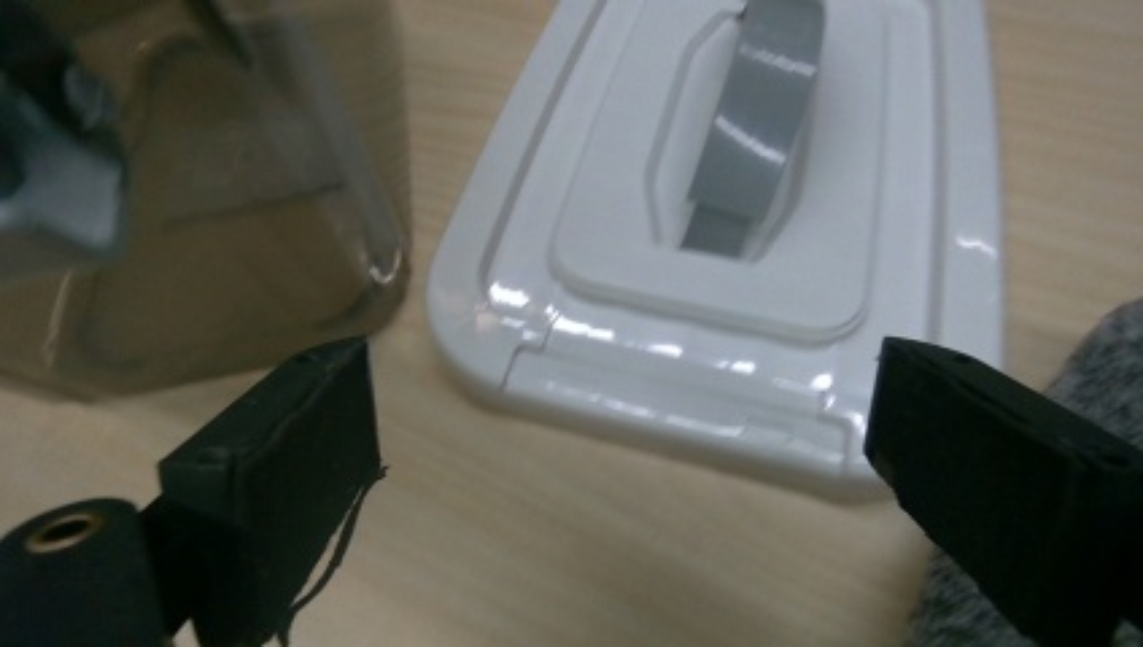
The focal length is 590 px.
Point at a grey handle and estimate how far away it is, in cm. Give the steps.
Position in the image: (764, 109)
Edge pixels: (717, 113), (795, 137)
Apparent size = √((795 − 717)² + (137 − 113)²) = 82 px
Actual size ≈ 2.4 cm
Depth = focal length × actual size ÷ apparent size = 590 × 2.4 ÷ 82 = 17.3 cm
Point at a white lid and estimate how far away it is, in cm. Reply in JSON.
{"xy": [729, 257], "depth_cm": 18.4}
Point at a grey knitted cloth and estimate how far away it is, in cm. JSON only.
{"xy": [1079, 365], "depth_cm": 13.4}
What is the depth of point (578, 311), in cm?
17.6
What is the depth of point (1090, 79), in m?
0.218
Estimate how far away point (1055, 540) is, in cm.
6.2
